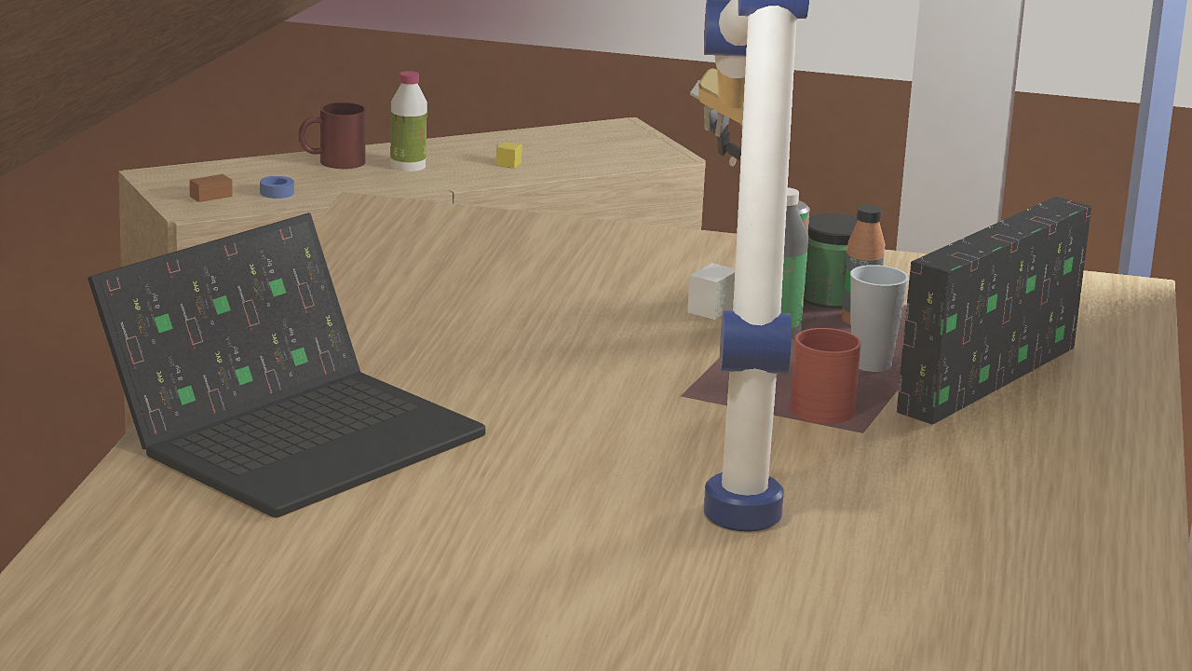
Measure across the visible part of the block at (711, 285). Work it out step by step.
Physical size ≈ 7.1 cm
Endpoints: (709, 318), (713, 263)
Size in pixels = √((713 - 709)² + (318 - 263)²) = 55 px
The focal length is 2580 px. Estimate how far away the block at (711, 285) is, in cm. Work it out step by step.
Distance = focal length × physical size / size in pixels = 2580 × 7.1 / 55 = 333.1 cm
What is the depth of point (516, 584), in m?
2.52
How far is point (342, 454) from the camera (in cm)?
275.4
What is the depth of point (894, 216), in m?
6.44
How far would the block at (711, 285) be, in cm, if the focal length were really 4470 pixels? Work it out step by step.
Distance = focal length × physical size / size in pixels = 4470 × 7.1 / 55 = 577.0 cm
